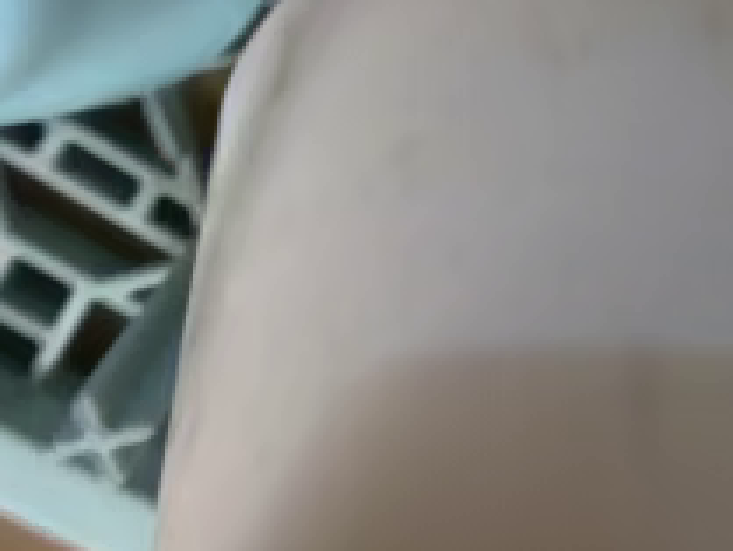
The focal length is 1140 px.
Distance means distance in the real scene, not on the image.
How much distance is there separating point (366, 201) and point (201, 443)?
0.065 ft

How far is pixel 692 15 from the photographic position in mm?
77

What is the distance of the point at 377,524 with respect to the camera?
0.07 metres

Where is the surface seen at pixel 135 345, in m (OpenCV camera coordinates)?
(-0.033, 0.011, 0.180)

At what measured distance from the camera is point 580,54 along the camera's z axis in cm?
7.7

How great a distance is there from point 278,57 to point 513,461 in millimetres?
42

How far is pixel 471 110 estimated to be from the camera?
0.251 ft

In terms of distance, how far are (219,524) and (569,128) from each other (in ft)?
0.11

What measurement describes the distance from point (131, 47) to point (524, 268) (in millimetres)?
105

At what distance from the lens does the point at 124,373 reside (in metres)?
0.17

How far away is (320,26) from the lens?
3.51 inches

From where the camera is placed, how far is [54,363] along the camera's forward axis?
9.41 inches

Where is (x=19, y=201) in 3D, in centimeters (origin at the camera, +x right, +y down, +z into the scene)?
(-6.4, -1.4, 23.4)

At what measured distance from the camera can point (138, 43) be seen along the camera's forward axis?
0.16 metres

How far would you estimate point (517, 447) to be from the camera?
2.53 inches

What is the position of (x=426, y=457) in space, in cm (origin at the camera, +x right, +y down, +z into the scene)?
(0.4, 1.1, 6.6)

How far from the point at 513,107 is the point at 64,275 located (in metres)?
0.17
